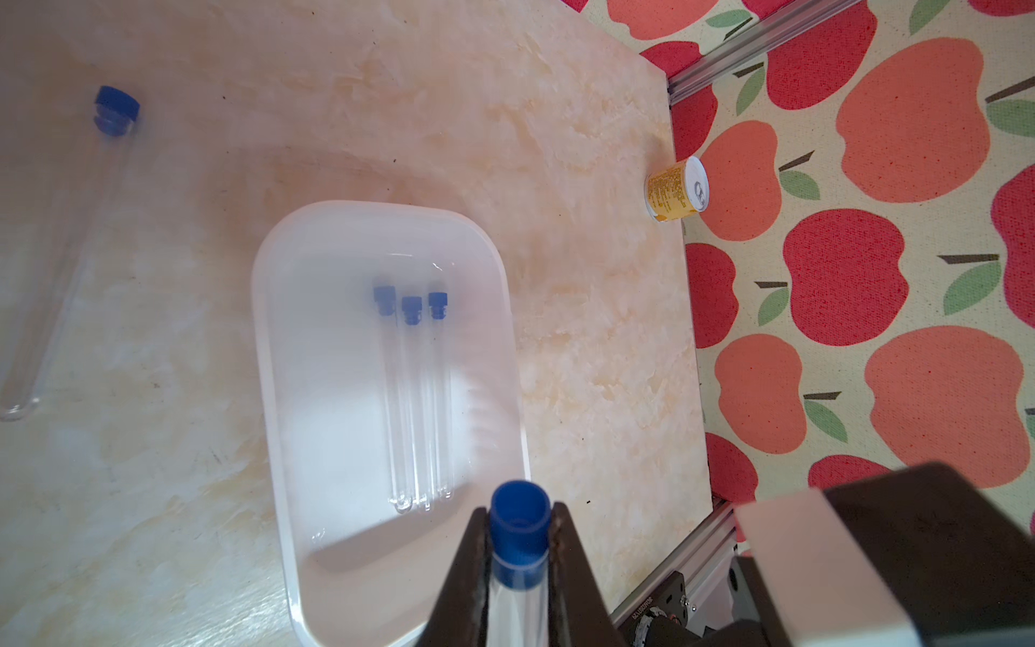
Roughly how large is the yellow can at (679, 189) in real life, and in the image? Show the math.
Real size ≈ 9.1 cm
Edges: (646, 201), (707, 180)
Size in pixels = √((707 - 646)² + (201 - 180)²) = 65 px
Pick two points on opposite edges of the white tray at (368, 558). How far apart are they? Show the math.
Real size ≈ 16.3 cm
Edges: (267, 434), (520, 405)
Size in pixels = √((520 - 267)² + (434 - 405)²) = 255 px
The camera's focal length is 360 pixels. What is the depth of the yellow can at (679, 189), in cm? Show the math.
Depth = focal length · real size / size in pixels = 360 · 9.1 / 65 = 50.4 cm
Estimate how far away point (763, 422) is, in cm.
62.0
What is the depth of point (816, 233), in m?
0.55
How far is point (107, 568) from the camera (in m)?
0.18
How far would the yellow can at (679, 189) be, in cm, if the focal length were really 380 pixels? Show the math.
Depth = focal length · real size / size in pixels = 380 · 9.1 / 65 = 53.2 cm
